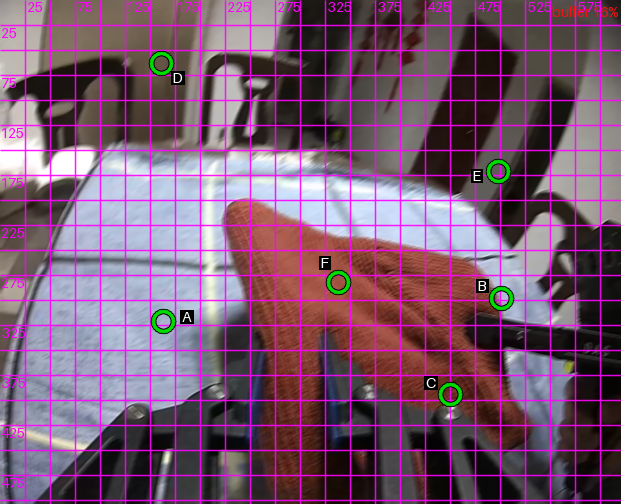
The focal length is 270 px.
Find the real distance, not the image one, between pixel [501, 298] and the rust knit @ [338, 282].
The distance is about 28.8 centimeters.
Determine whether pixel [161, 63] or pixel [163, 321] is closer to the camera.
Pixel [163, 321] sits closer.
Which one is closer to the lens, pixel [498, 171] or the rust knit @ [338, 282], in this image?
The rust knit @ [338, 282] is closer.
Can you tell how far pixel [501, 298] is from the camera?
Looks like 30.5 centimeters.
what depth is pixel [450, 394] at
Somewhere near 11.7 centimeters.
